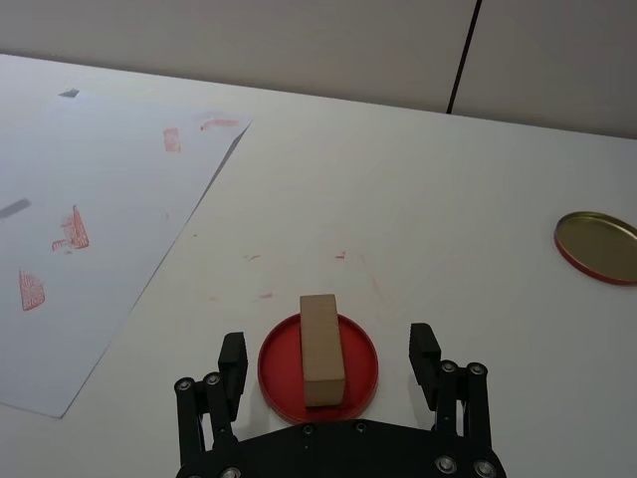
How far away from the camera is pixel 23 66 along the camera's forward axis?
0.454 m

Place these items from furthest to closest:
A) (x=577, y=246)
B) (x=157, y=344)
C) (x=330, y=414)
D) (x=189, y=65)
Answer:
1. (x=189, y=65)
2. (x=577, y=246)
3. (x=157, y=344)
4. (x=330, y=414)

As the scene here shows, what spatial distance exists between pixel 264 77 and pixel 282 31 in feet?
0.180

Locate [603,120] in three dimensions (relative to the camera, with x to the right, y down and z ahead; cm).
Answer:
(27.8, -11.5, 37.6)

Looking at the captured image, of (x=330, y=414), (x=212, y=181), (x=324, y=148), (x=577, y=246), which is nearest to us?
(x=330, y=414)

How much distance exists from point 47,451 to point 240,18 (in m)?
0.384

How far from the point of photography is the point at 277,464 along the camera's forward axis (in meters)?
0.101

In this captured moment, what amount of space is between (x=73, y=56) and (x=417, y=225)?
45.3 cm

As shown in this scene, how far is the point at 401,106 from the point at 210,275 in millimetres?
280

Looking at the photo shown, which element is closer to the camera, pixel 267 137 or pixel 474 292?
pixel 474 292

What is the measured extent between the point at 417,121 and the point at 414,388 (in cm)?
27.4

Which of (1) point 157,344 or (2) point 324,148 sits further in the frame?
(2) point 324,148

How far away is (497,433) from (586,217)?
0.191 meters

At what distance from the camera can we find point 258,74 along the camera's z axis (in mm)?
428

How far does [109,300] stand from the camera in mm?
242

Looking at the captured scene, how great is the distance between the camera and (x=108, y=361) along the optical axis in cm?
21.4

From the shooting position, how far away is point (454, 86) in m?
0.390

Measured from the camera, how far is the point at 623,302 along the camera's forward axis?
0.247m

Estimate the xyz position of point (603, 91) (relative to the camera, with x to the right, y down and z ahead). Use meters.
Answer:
(0.264, -0.136, 0.357)

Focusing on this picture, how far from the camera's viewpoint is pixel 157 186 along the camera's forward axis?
317mm

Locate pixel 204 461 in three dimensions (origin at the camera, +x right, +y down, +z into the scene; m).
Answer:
(-0.029, 0.058, 0.102)

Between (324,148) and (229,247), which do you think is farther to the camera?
(324,148)

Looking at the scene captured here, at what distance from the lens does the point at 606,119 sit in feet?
1.226
